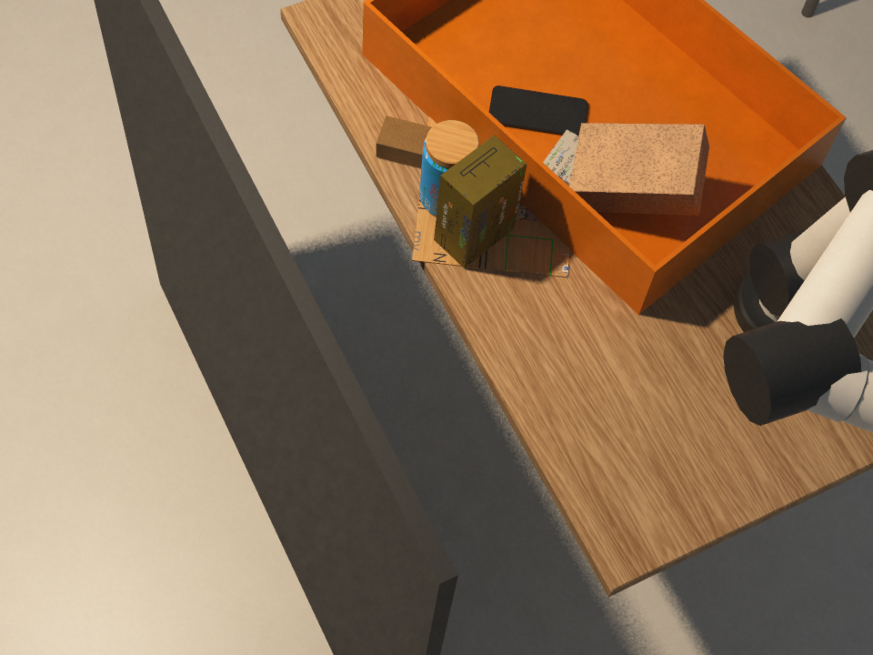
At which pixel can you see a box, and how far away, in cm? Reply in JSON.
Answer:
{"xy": [478, 201], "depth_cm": 184.9}

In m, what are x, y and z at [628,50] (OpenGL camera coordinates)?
(0.302, 0.435, -2.195)

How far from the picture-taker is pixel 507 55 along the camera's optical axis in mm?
2177

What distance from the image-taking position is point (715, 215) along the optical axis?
2.06 meters

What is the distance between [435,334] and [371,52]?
73.1 centimetres

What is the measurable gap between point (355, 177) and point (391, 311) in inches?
12.65

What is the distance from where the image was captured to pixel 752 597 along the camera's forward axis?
2.50 m

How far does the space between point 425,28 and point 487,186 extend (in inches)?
17.48

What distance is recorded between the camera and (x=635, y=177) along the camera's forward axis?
6.383 ft

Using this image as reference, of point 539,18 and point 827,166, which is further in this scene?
point 827,166

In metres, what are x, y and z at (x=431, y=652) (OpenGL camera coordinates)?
(-0.006, -0.359, -1.545)

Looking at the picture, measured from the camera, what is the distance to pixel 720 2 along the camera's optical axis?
10.362ft

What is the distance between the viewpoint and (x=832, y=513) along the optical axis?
2588 mm

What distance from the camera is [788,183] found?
80.68 inches

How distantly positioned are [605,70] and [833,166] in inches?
38.52

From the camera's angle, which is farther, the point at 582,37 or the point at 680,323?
the point at 582,37

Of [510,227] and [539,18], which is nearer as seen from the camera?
[510,227]

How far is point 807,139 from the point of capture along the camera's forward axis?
2.09 m
